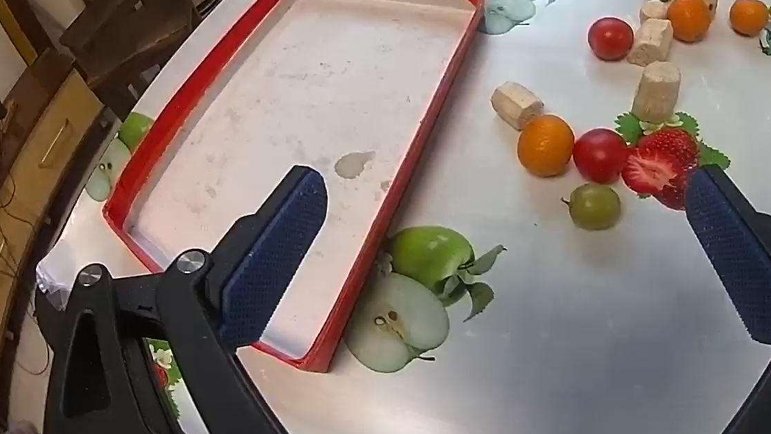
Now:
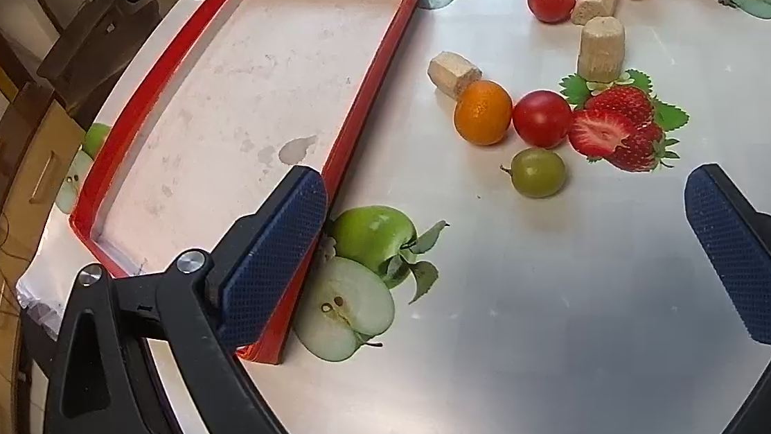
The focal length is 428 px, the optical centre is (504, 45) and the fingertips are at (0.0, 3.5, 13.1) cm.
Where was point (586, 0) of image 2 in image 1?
[644, 42]
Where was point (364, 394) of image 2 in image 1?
[412, 405]
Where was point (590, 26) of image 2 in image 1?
[650, 70]
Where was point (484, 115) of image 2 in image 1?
[549, 149]
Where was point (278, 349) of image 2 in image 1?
[329, 358]
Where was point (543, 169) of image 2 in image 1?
[600, 204]
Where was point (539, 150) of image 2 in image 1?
[596, 185]
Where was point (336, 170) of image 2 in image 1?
[398, 188]
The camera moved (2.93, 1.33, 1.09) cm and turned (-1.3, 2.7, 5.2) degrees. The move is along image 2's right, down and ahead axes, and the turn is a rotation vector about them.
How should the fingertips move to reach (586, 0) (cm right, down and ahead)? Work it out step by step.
In image 1: (644, 42)
Lens distortion: too large to triangulate
Depth by eye ~ 28.6 cm
Right of the camera = (x - centre x) * depth / focal length = (586 - 504) * 28.6 / 428 = 5.5 cm
Down from the camera = (y - centre y) * depth / focal length = (0 - 45) * 28.6 / 428 = -3.0 cm
Offset = (right, down, depth) - fingertips = (5.5, -3.0, 28.6) - (0.0, 3.5, 13.1) = (5.5, -6.5, 15.5) cm
If I closed now, would that point be between the fingertips? no
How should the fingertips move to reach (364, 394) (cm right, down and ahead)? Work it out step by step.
In image 1: (412, 405)
Lens distortion: too large to triangulate
Depth by eye ~ 14.2 cm
Right of the camera ~ -6.5 cm
Down from the camera ~ 16.4 cm
Offset = (right, down, depth) - fingertips = (-6.5, 16.4, 14.2) - (0.0, 3.5, 13.1) = (-6.5, 12.9, 1.1) cm
If I closed now, would that point be between the fingertips? no
